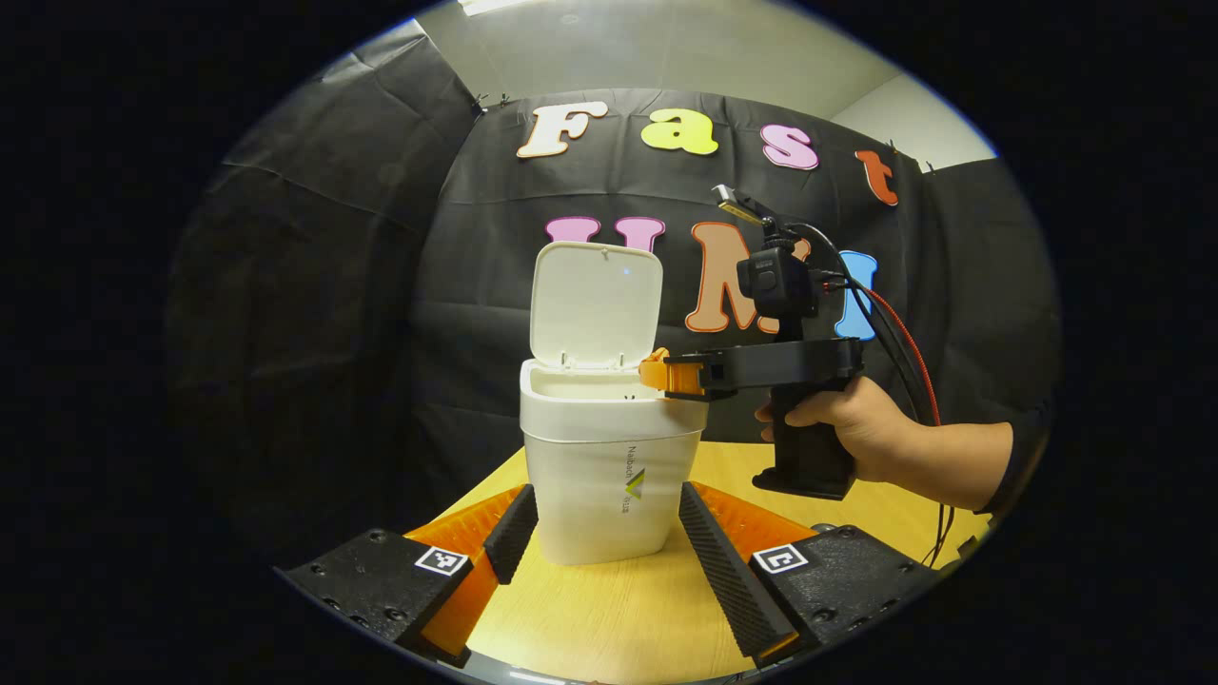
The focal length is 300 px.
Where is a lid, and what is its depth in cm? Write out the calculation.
Position in the image: (594, 317)
Edge pixels: (532, 301), (657, 312)
Apparent span = sqrt((657 - 532)^2 + (312 - 301)^2) = 125 px
Real span ≈ 18.4 cm
Distance = focal length * real span / apparent span = 300 * 18.4 / 125 = 44.2 cm
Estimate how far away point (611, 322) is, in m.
0.434
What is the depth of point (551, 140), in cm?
71.5
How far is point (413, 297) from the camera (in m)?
0.794
